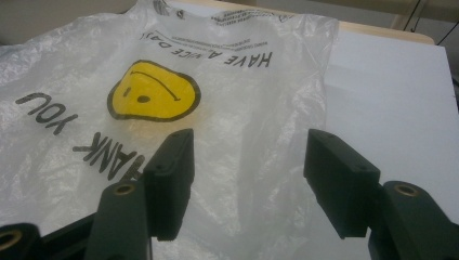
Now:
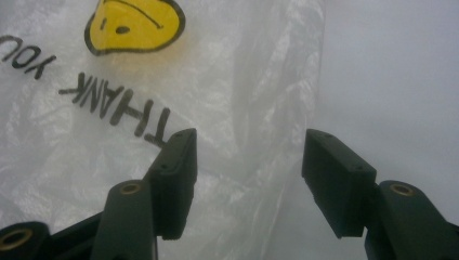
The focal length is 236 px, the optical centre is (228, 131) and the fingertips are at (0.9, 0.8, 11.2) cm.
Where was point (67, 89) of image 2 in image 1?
[81, 146]
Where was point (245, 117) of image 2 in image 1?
[250, 195]
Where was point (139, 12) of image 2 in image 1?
[160, 85]
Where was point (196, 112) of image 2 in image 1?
[202, 184]
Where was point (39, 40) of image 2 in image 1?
[66, 99]
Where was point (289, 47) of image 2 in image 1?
[294, 132]
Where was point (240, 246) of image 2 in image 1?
out of view
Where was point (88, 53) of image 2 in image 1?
[107, 115]
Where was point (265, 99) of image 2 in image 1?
[270, 179]
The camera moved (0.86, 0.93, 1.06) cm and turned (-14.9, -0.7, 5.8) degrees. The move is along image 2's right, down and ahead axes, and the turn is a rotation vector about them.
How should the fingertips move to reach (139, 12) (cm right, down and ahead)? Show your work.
In image 1: (160, 85)
Lens distortion: small, but the parallax is too slight for a reliable depth
Depth ~ 19.9 cm
Right of the camera = (x - centre x) * depth / focal length = (139 - 228) * 19.9 / 236 = -7.5 cm
Down from the camera = (y - centre y) * depth / focal length = (12 - 131) * 19.9 / 236 = -10.0 cm
Offset = (right, down, depth) - fingertips = (-7.5, -10.0, 19.9) - (0.9, 0.8, 11.2) = (-8.4, -10.8, 8.7) cm
Between the fingers? no
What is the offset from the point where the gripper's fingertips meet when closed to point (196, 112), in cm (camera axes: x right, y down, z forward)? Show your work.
In image 1: (202, 184)
Lens distortion: small
Corrected for the turn = (202, 184) rotated by (14.9, 0.7, -5.8) degrees = (208, 124)
Parallax in x = 208 - 196 = 12 px
Pixels from centre = 208 - 228 = -20 px
Depth = (focal length * move right - pixels from centre * move ahead) / parallax = (236 * 0.86 - (-20) * 1.06) / 12 = (202.96 - (-21.2)) / 12 = 224.16 / 12 = 18.7 cm
Right of the camera = (x - centre x) * depth / focal length = (196 - 228) * 18.7 / 236 = -2.5 cm
Down from the camera = (y - centre y) * depth / focal length = (112 - 131) * 18.7 / 236 = -1.5 cm
Offset = (right, down, depth) - fingertips = (-2.5, -1.5, 18.7) - (0.9, 0.8, 11.2) = (-3.4, -2.3, 7.5) cm
Between the fingers? no
